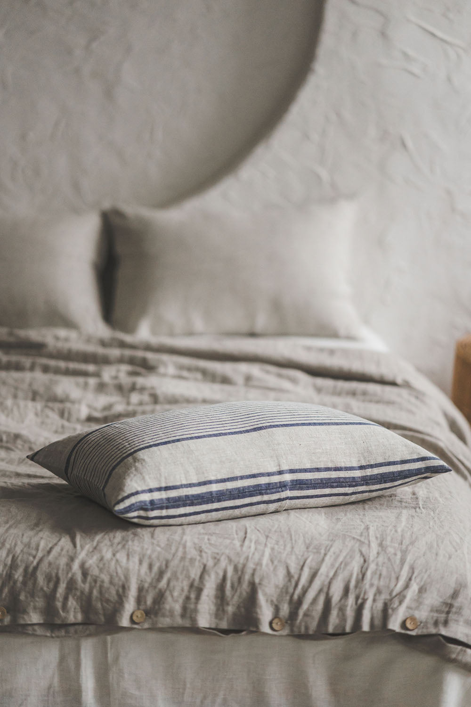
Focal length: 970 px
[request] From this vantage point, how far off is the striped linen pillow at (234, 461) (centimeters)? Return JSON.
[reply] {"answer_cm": 163.7}
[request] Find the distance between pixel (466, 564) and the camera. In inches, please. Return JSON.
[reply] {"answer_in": 63.2}
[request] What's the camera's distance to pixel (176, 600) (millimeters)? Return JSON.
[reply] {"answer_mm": 1569}
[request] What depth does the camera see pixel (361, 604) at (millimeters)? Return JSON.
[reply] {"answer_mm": 1571}
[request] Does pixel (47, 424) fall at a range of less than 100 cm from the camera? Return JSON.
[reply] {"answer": false}
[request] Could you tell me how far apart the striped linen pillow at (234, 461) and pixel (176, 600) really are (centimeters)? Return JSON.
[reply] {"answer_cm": 24.7}
